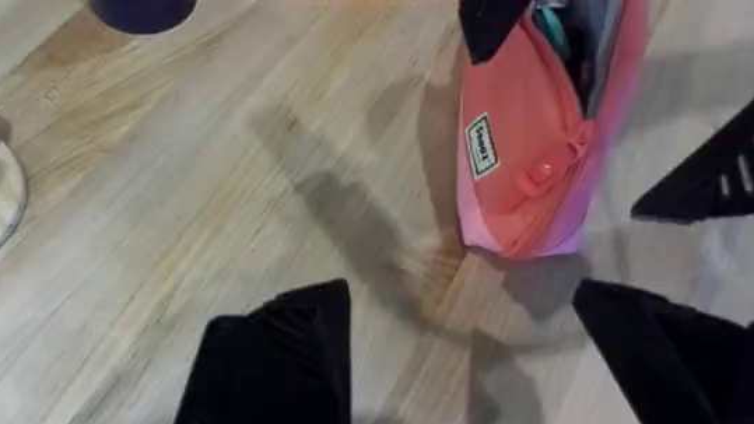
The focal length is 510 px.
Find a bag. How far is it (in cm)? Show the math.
Location: (529, 160)
Opposite edges: (458, 127), (614, 130)
Apparent size = sqrt((614 - 458)^2 + (130 - 127)^2) = 156 px
Physical size ≈ 9.1 cm
Distance = focal length * physical size / apparent size = 510 * 9.1 / 156 = 29.8 cm
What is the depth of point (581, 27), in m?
0.365
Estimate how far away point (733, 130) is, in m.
0.170
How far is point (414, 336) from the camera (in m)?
0.306
